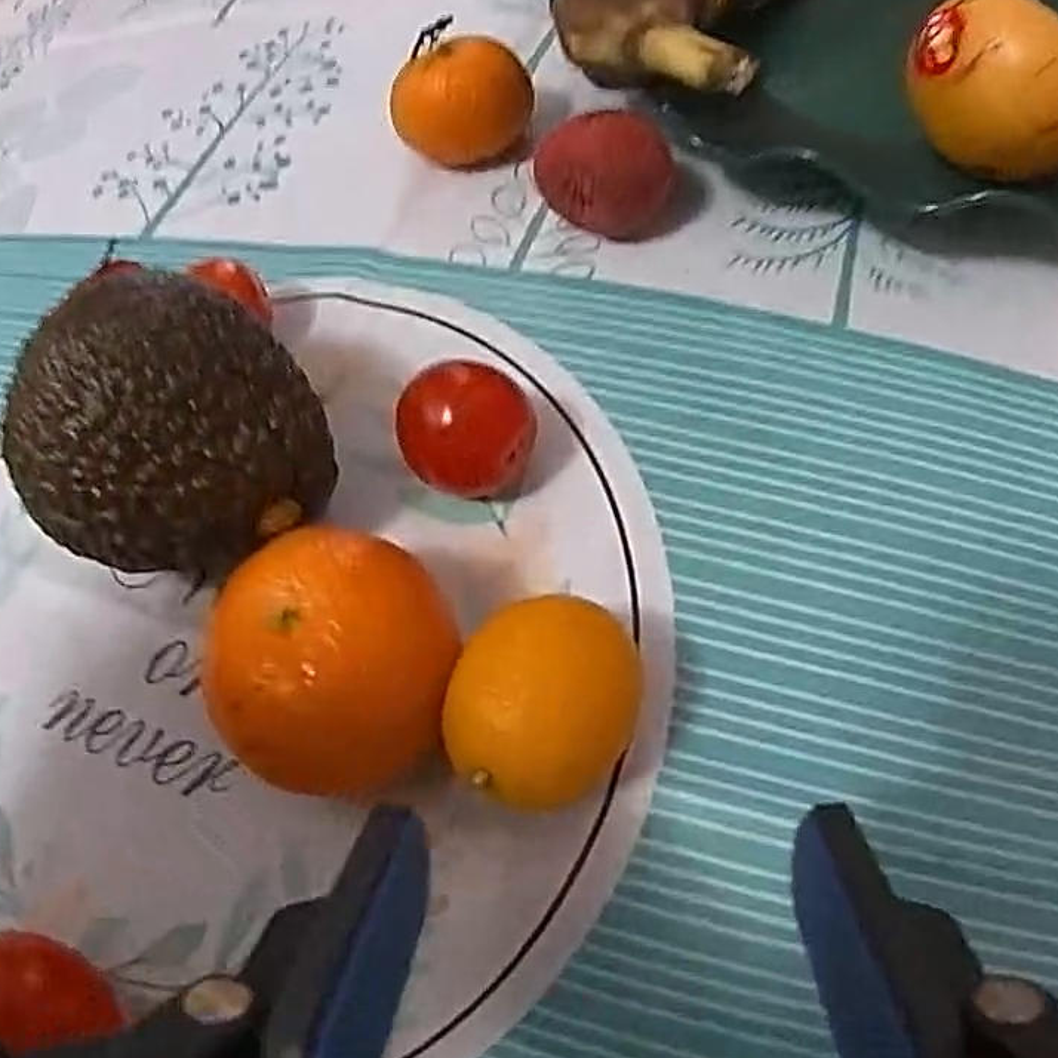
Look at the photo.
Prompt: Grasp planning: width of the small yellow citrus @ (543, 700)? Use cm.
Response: Around 3.0 cm

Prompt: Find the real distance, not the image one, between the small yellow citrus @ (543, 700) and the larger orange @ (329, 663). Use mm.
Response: Around 34 mm

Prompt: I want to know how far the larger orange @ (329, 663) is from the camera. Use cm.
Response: Around 13.6 cm

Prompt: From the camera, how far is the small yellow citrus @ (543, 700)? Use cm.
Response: Around 13.5 cm

